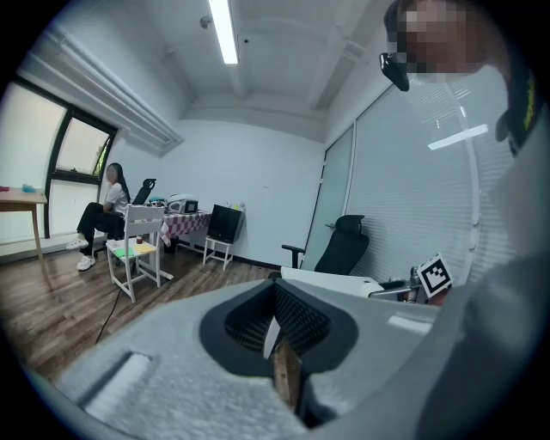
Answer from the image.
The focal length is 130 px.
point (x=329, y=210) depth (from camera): 167.0 cm
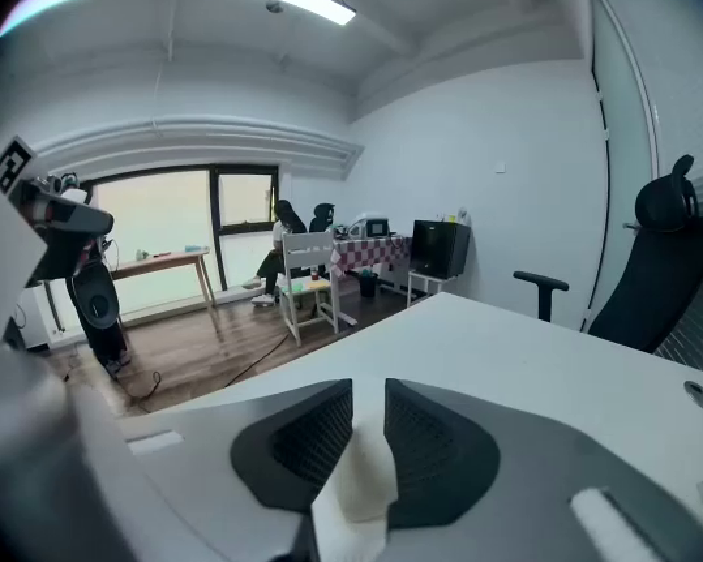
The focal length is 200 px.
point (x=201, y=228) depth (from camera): 231.6 cm
